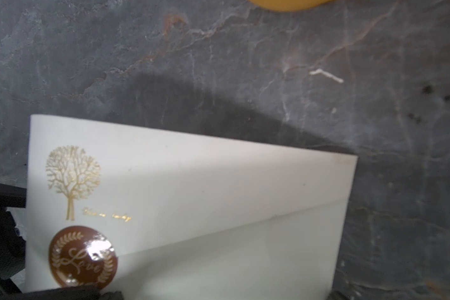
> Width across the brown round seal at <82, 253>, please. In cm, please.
Around 3.0 centimetres.
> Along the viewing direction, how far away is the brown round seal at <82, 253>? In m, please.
Around 0.093 metres.
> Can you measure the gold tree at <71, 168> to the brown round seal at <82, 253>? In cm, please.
Around 3.5 centimetres.
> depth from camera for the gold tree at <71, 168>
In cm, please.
Around 9.2 centimetres.
